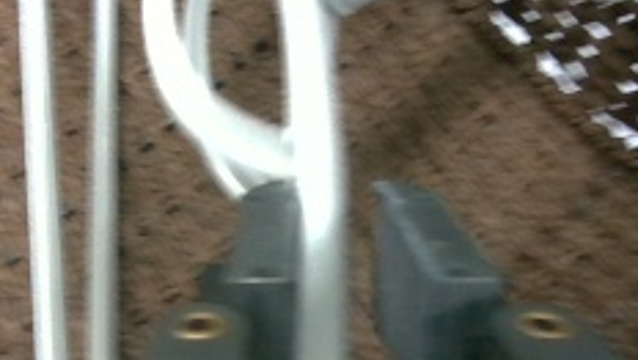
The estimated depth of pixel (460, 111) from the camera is 216 mm.
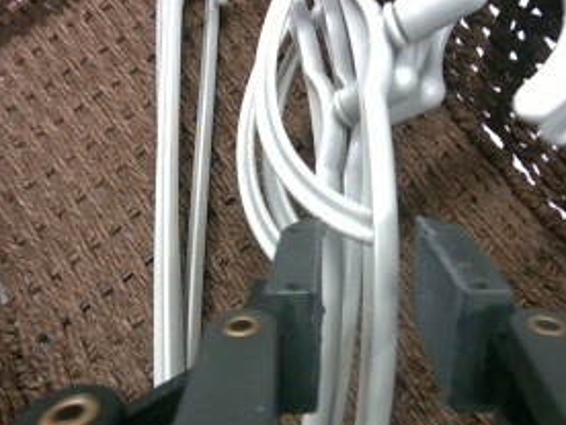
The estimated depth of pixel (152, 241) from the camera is 230 mm.
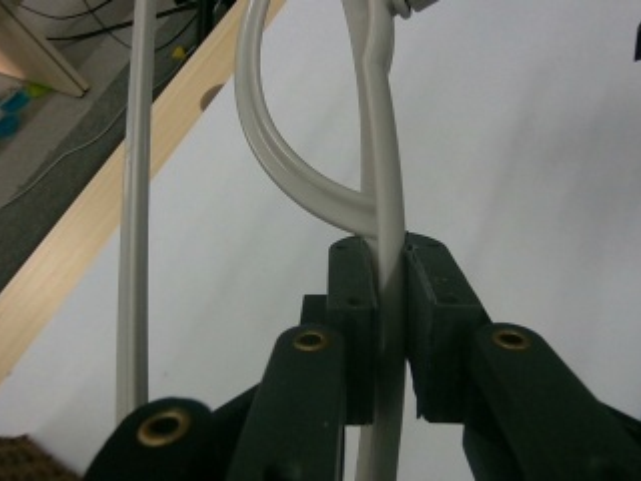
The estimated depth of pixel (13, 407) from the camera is 379 mm.
